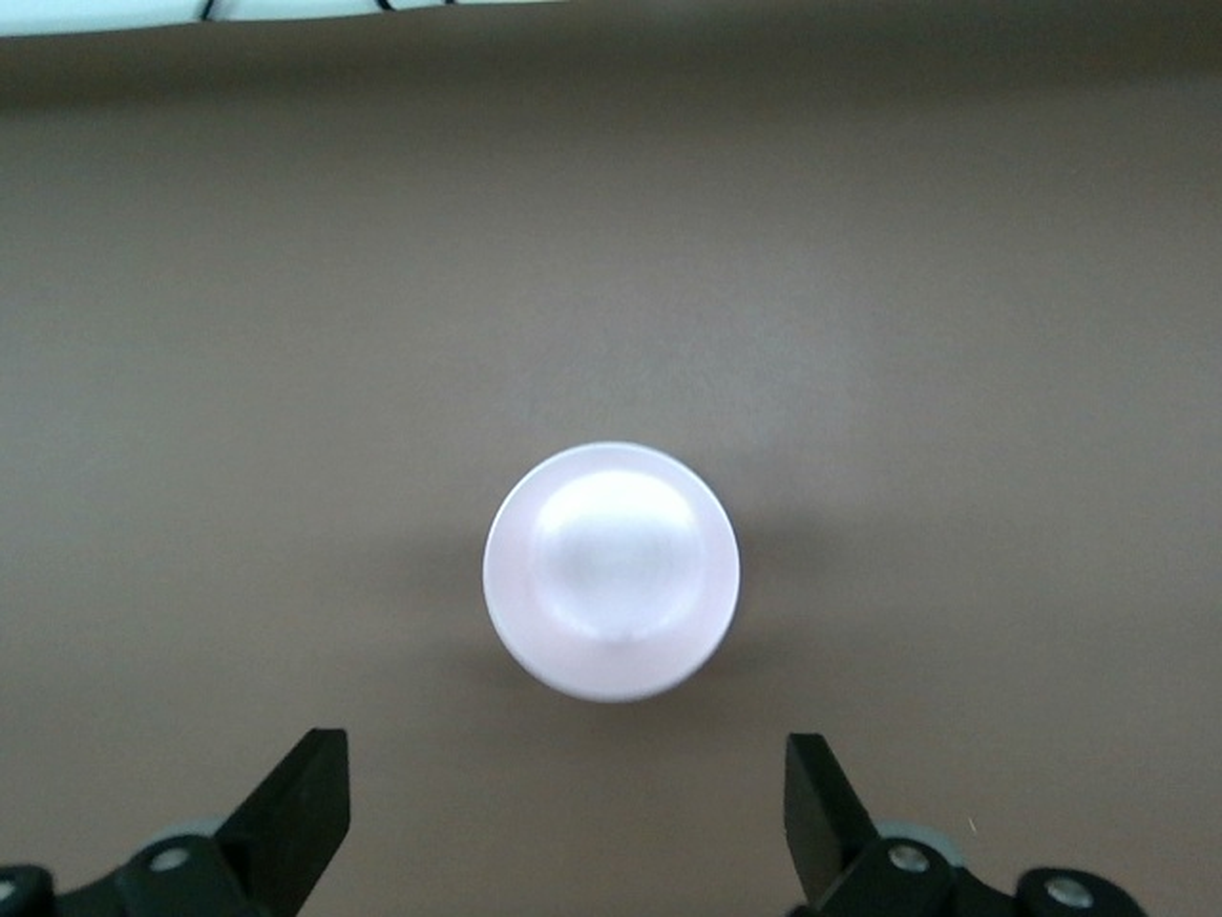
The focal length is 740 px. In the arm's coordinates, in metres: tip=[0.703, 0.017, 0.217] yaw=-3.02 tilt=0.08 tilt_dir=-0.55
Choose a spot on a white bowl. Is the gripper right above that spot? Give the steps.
White bowl: pixel (613, 553)
Spot straight below the gripper: (626, 570)
Error right in the image ~ -0.007 m
Error up in the image ~ 0.009 m
Image right, in the arm's axes = (cos(yaw), sin(yaw)) = (cos(-3.02), sin(-3.02)) = (-0.993, -0.121)
Image up, in the arm's axes = (-sin(yaw), cos(yaw)) = (0.121, -0.993)
Move = error right * image right + error up * image up = -0.007 * (-0.993, -0.121) + 0.009 * (0.121, -0.993) = (0.008, -0.008) m
Goal = tip + move = (0.703, 0.017) + (0.008, -0.008) = (0.711, 0.009) m
Distance to move = sqrt(0.008**2 + (-0.008)**2) = 0.011 m
Lined up (within 0.02 m)? 0.011 < 0.02, so yes
